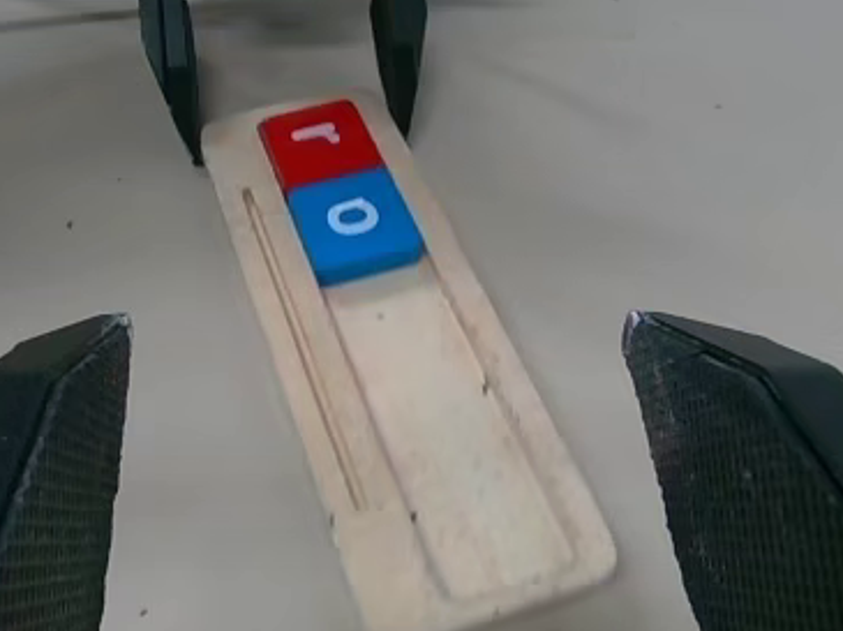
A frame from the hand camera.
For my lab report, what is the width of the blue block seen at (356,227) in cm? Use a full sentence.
The blue block seen at (356,227) measures 3.2 cm across.
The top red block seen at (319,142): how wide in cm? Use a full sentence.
The span of the top red block seen at (319,142) from edge to edge is 3.2 cm.
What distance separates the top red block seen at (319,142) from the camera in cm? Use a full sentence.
The distance between the lens and the top red block seen at (319,142) is 28.0 cm.
